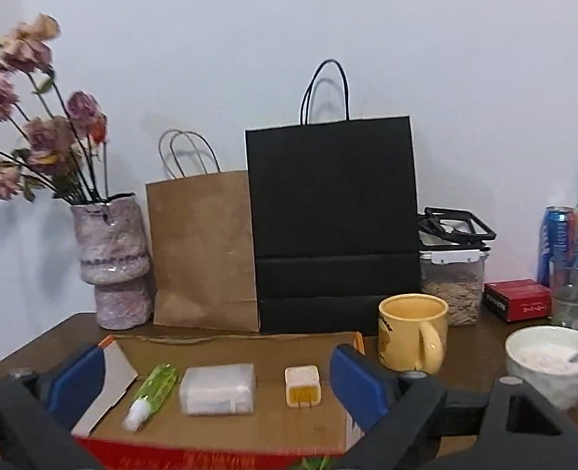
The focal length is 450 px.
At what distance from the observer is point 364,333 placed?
68.2 cm

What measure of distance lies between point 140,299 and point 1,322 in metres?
0.51

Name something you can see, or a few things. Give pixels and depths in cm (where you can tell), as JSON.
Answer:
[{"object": "small white charger", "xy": [302, 386], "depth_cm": 49.3}, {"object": "yellow mug", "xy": [413, 331], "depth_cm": 53.9}, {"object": "green tube", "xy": [152, 389], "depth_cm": 51.1}, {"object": "clear plastic case", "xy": [217, 389]}, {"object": "shallow cardboard box", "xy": [278, 424], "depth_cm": 46.5}]

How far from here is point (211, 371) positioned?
519mm

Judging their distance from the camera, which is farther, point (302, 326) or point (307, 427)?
point (302, 326)

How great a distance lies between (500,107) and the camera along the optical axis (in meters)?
0.69

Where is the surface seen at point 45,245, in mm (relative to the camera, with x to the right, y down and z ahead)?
(-543, 21, 899)

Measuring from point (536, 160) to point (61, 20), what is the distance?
3.191 feet

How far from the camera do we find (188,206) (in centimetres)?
76.3

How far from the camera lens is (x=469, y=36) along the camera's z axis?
26.58 inches

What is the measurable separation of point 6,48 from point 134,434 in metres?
0.52

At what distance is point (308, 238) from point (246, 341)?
20.1 centimetres

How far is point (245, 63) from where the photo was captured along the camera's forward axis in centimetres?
75.0

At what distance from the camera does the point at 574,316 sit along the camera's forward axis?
58.2 cm

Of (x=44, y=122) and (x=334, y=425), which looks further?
(x=44, y=122)

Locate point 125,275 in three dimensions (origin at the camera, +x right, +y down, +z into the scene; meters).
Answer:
(-0.289, 0.073, 0.753)

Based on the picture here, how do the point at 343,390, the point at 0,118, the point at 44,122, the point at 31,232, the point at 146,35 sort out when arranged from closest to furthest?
the point at 343,390 < the point at 44,122 < the point at 0,118 < the point at 146,35 < the point at 31,232

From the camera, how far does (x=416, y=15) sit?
2.242 feet
